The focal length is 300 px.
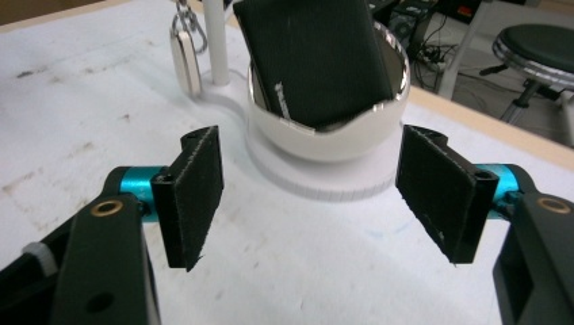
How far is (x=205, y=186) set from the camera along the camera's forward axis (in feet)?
0.316

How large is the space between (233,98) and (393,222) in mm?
210

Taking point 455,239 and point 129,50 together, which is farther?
point 129,50

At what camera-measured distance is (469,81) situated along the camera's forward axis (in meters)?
1.665

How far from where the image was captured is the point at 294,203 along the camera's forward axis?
252mm

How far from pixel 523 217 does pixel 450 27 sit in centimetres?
263.3

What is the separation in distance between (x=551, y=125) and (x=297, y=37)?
1759mm

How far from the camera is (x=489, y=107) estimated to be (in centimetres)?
150.0

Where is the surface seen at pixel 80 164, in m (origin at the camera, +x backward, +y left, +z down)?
(-0.269, 0.190, 0.002)

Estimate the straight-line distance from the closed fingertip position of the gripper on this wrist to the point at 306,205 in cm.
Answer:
14.3

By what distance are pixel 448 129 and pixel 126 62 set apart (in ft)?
1.369

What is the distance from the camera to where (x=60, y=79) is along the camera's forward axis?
36.2 cm

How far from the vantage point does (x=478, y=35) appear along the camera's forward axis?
188.2cm

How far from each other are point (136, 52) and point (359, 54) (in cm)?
34.5

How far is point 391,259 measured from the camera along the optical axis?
223 millimetres

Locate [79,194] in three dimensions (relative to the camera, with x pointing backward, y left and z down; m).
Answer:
(-0.246, 0.175, 0.027)

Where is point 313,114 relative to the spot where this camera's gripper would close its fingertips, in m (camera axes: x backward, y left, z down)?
(-0.121, -0.012, -0.044)

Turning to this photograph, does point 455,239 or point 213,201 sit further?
point 213,201

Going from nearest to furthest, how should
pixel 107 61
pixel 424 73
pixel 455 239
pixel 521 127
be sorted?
pixel 455 239 → pixel 107 61 → pixel 521 127 → pixel 424 73

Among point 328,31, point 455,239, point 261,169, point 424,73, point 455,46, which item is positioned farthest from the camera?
point 455,46

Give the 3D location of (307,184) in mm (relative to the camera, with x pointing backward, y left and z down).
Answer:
(-252, -18, 19)

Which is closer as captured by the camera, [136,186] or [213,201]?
[136,186]

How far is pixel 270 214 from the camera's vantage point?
244 millimetres

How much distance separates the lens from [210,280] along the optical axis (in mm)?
204

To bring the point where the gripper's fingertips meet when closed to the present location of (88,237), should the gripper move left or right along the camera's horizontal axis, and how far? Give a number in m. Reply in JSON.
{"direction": "left", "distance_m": 0.050}

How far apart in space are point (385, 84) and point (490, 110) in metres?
1.602

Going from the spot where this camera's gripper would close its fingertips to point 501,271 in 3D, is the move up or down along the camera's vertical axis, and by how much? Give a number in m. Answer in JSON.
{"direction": "down", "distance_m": 0.020}
